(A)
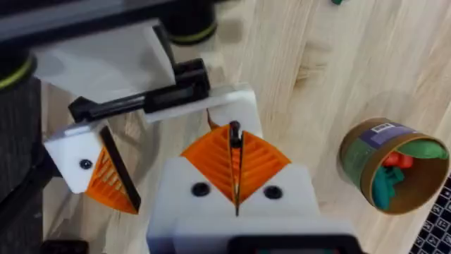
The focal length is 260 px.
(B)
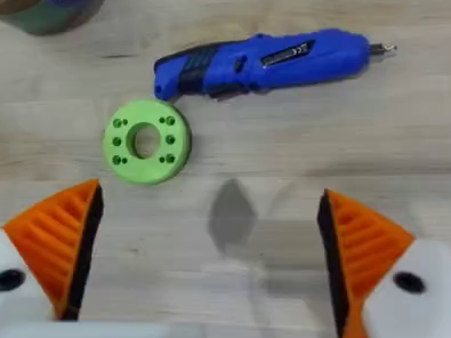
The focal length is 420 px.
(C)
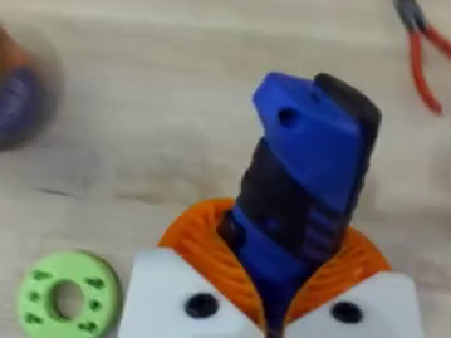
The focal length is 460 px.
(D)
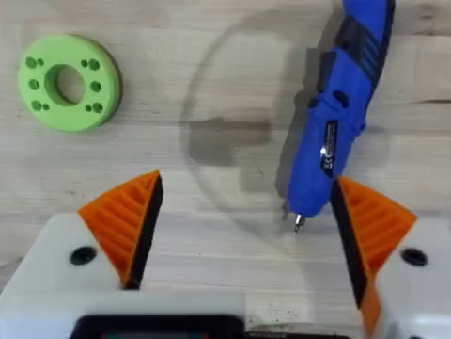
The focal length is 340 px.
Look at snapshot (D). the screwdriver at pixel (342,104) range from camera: 11 in
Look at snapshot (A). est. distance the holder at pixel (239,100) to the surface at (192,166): 3 in
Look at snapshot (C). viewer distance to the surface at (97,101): 19 in
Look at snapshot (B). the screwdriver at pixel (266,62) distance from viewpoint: 15 in
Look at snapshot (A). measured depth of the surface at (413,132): 15 in
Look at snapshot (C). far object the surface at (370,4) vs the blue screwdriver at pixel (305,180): the surface at (370,4)
